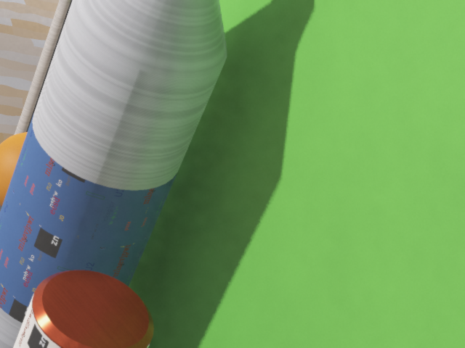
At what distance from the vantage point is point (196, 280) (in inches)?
31.22

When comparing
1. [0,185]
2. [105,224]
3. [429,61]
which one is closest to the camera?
[429,61]

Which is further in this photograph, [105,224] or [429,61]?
[105,224]

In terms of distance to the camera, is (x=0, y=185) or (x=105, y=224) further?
(x=0, y=185)

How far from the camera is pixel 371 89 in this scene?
25.68 inches

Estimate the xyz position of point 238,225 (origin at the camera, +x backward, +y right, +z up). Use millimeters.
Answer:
(-754, 3, -29)

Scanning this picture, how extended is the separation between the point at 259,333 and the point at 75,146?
0.145 meters

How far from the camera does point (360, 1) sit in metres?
0.659

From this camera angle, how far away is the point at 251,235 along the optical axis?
74.3 cm

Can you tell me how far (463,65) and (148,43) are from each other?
0.552ft

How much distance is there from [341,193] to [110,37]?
0.466 ft

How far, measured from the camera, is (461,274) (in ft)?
1.967

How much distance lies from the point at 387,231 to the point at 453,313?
2.29 inches

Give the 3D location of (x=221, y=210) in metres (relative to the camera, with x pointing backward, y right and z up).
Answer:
(-0.769, -0.007, -0.021)

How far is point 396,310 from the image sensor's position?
63.8 cm

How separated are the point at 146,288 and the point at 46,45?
1.171 metres

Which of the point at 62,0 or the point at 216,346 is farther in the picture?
the point at 62,0

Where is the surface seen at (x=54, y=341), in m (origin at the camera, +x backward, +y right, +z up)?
(-0.672, -0.089, -0.085)

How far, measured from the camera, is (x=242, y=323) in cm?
75.1

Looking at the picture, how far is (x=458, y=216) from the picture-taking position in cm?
60.1

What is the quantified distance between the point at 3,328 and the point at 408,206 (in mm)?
285

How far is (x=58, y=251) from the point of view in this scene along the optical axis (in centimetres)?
75.2

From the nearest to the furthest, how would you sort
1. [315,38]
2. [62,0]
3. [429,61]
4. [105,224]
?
[429,61]
[315,38]
[105,224]
[62,0]
